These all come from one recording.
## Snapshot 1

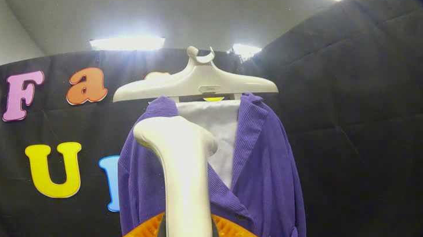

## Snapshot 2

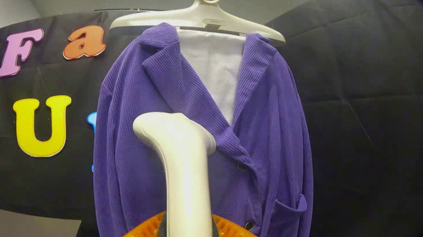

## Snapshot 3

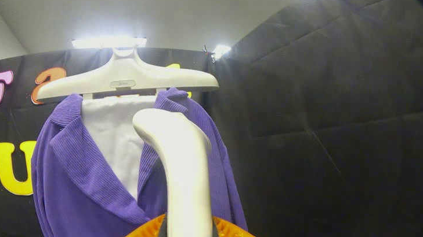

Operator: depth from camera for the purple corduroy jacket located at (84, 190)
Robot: That's 21.0 cm.
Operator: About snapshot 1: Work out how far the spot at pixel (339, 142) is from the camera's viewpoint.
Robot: That's 64.2 cm.
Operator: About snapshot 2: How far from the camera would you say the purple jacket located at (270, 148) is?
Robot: It's 29.9 cm away.
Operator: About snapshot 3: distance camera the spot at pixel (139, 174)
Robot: 25.8 cm from the camera.
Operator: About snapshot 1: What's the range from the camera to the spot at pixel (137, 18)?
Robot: Around 182.9 cm.
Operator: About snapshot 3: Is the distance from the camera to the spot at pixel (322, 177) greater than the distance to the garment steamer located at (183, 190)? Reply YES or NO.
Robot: YES.
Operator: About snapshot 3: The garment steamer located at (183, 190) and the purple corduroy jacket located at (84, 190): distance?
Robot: About 19.8 cm, straight-line.
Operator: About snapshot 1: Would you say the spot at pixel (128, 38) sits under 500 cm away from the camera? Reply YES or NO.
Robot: YES.
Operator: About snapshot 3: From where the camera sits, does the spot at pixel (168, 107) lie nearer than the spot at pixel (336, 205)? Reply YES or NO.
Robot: YES.
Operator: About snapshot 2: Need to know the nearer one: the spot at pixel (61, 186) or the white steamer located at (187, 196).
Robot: It's the white steamer located at (187, 196).
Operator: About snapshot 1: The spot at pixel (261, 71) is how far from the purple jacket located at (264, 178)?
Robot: Best guess: 89.6 cm.
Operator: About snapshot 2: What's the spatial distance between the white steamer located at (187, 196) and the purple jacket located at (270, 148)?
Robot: The distance is about 21.6 cm.
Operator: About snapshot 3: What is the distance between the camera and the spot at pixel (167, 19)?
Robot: 199.0 cm from the camera.
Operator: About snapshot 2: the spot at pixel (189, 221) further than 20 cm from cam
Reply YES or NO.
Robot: NO.
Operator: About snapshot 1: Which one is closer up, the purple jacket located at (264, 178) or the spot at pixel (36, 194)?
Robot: That's the purple jacket located at (264, 178).
